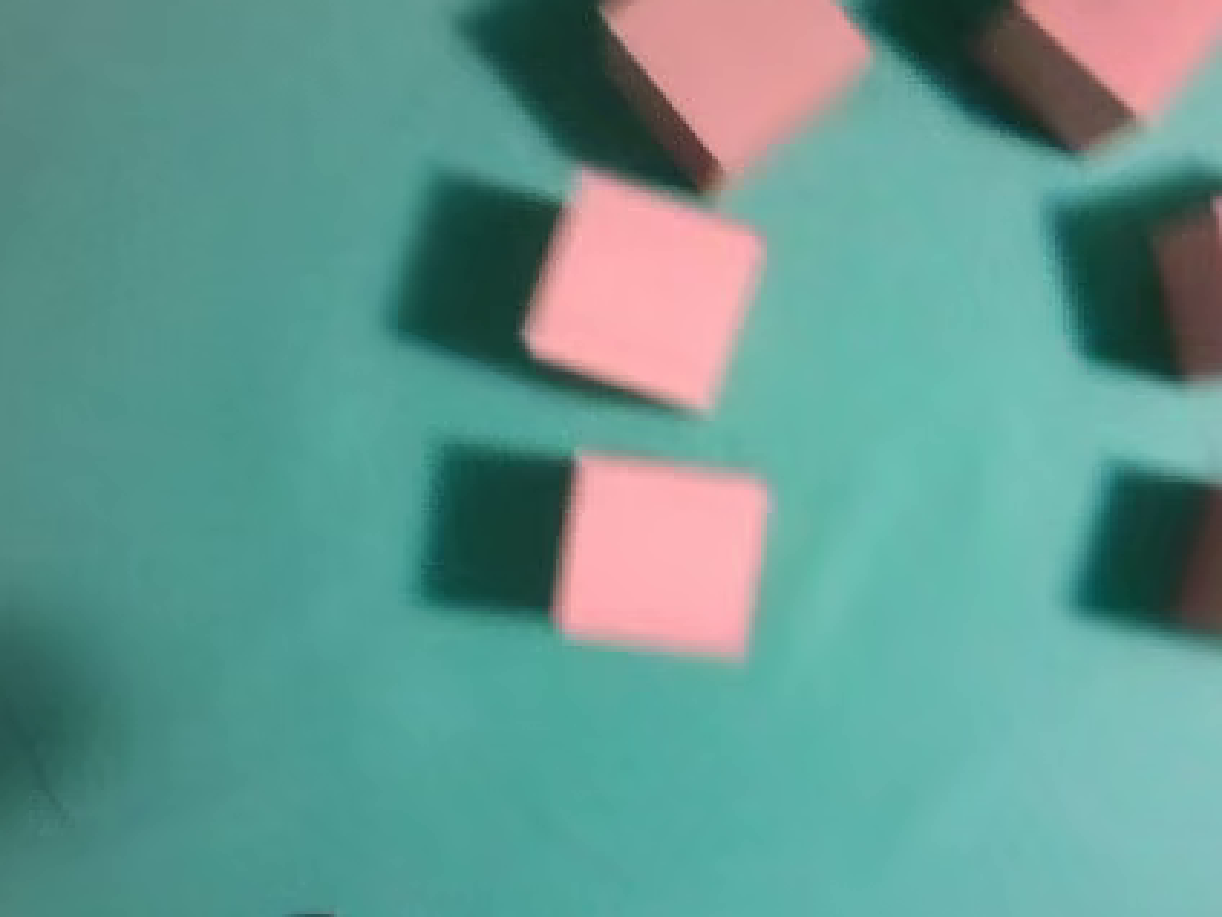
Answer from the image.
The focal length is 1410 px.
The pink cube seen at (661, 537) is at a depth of 22.6 cm.
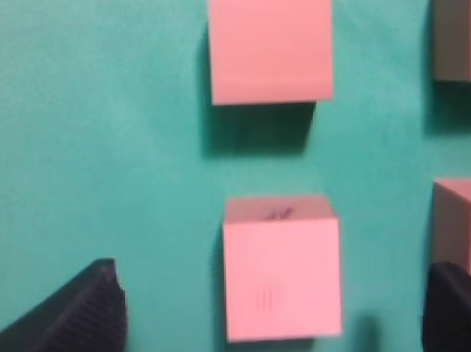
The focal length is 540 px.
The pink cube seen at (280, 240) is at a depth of 13.9 cm.
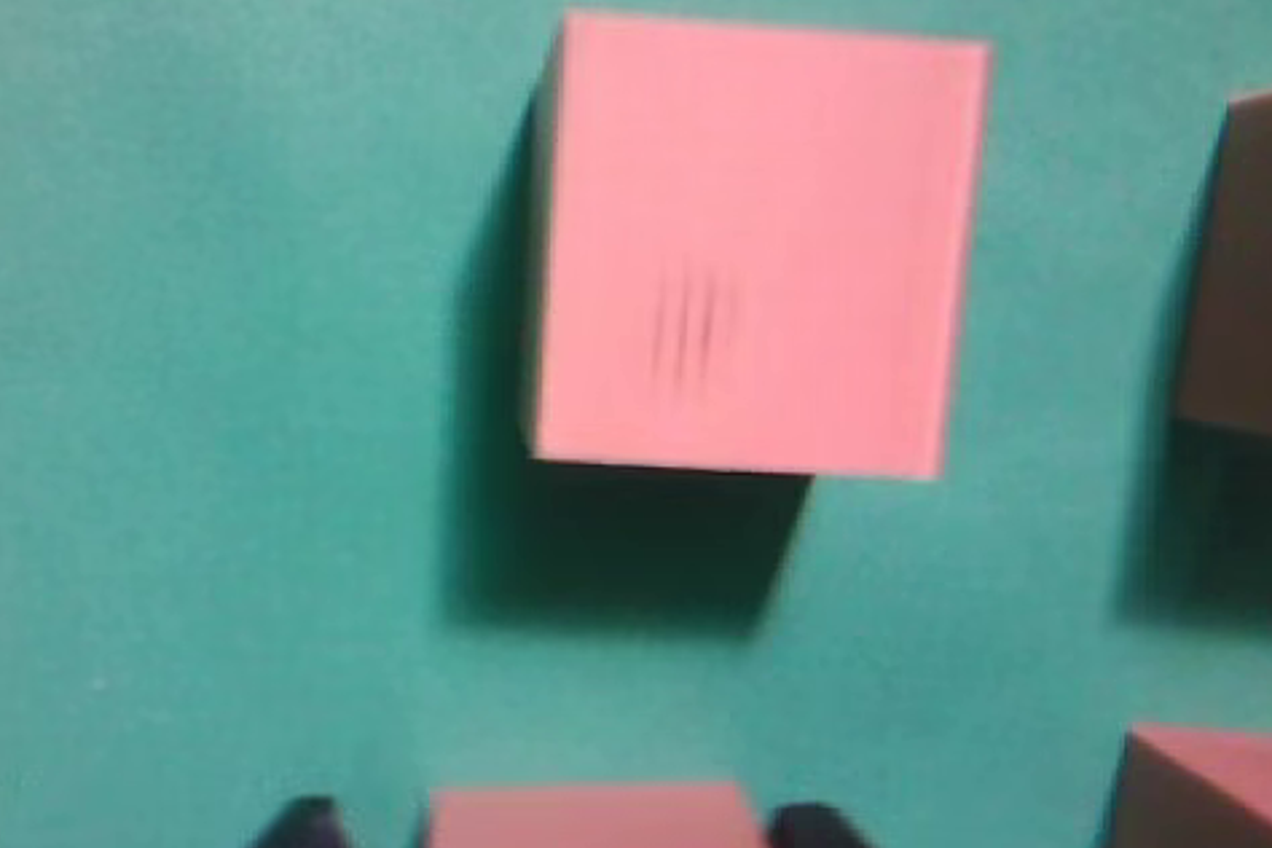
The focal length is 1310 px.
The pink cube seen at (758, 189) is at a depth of 9.2 cm.
